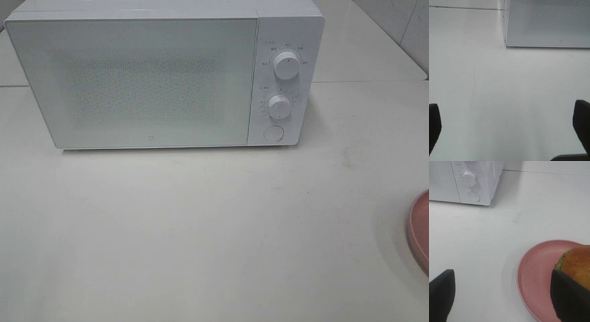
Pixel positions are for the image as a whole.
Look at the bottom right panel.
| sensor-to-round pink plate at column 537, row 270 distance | 0.388 metres |
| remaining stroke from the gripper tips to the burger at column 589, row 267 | 0.146 metres |
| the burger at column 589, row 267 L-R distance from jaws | Right 0.146 metres |
